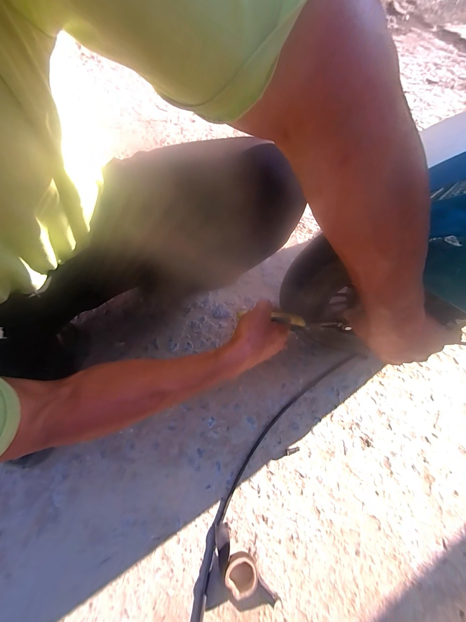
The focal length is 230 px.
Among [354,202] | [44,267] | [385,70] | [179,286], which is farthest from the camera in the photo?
[179,286]

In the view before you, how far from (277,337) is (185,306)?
330 millimetres

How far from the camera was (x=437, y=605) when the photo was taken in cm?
35.1

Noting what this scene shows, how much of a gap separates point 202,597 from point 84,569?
19.8cm

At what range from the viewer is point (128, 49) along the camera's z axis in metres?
0.116

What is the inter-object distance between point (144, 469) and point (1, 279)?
0.409 meters

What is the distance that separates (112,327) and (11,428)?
380mm

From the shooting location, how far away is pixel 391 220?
6.37 inches

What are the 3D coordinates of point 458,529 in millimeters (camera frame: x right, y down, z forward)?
(382, 370, 394)

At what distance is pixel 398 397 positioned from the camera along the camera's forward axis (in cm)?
50.1

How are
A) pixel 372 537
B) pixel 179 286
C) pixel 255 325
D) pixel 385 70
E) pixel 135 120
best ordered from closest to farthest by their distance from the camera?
pixel 385 70, pixel 255 325, pixel 372 537, pixel 179 286, pixel 135 120

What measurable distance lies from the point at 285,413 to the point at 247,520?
191 mm

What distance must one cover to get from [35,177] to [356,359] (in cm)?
60.2

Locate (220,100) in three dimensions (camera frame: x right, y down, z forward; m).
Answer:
(-0.006, -0.112, 0.124)

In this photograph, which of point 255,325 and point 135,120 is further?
point 135,120

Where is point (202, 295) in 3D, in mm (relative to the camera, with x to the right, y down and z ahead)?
(-82, -41, 624)

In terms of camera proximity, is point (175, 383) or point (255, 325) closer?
point (175, 383)

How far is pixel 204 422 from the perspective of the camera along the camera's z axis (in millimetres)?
483

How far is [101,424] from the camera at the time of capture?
273 mm

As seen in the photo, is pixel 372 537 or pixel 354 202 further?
pixel 372 537

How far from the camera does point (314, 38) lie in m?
0.110

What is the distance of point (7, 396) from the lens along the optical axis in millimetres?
224

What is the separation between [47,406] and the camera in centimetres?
25.3
